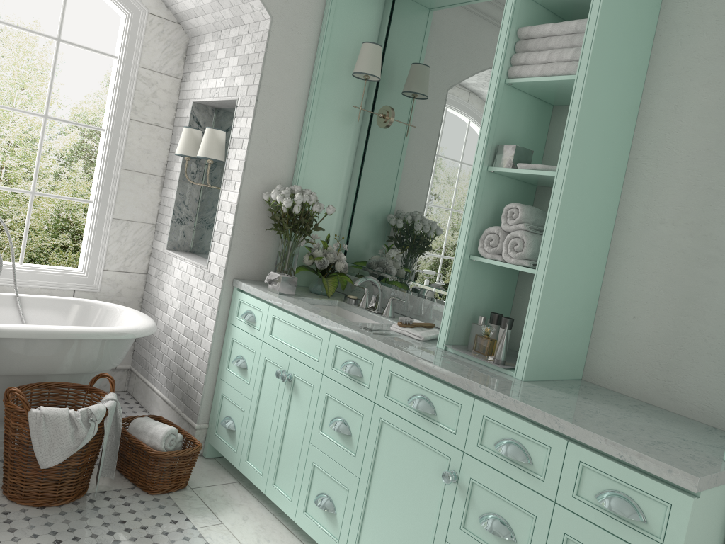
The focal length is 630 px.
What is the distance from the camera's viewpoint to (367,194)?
163 inches

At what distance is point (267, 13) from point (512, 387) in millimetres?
2634

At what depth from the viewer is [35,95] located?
8652mm

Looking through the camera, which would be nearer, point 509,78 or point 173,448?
point 509,78

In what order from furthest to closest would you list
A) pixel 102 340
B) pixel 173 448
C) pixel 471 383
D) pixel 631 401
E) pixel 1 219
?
pixel 1 219 → pixel 102 340 → pixel 173 448 → pixel 631 401 → pixel 471 383

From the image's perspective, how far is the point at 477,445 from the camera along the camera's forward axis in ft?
7.69

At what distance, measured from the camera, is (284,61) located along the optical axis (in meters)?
3.89

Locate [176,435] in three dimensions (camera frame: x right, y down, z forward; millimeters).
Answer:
(-1016, 1040, 3429)

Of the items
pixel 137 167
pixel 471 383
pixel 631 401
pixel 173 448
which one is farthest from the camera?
pixel 137 167

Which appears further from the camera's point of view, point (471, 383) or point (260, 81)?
point (260, 81)

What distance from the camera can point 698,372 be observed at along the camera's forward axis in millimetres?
2458

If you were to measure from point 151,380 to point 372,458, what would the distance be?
233 centimetres

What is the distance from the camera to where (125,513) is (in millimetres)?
3118

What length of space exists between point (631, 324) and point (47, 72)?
28.3 ft

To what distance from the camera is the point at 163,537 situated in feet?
9.76

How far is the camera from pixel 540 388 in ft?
8.15

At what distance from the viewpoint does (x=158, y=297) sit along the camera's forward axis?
15.0 feet

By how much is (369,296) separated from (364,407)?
121 centimetres

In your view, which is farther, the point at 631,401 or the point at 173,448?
the point at 173,448

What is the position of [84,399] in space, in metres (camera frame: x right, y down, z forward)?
(-1.52, 0.84, 3.42)

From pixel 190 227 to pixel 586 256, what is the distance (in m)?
2.98

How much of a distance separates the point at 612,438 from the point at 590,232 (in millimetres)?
992

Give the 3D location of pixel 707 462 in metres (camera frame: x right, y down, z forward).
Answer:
(1.05, 0.66, 1.91)
